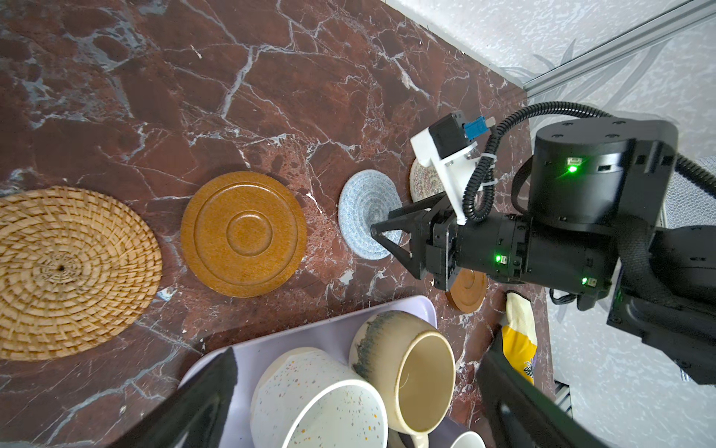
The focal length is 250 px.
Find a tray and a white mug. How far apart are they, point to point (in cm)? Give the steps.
Tray: pixel (329, 335), depth ~ 27.9 cm
White mug: pixel (326, 391), depth ~ 17.1 cm
Gap across the image ~ 1.4 cm
Depth gap = 27.9 - 17.1 = 10.8 cm
Total distance = sqrt(gap across the image**2 + depth gap**2) = sqrt(1.4**2 + 10.8**2) = 10.9 cm
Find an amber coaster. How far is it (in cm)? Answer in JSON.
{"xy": [244, 221], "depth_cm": 23.7}
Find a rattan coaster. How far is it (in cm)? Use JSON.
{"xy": [80, 255], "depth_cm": 17.7}
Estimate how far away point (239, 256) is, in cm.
23.1
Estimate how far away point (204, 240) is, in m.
0.216
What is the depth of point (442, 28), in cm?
48.7
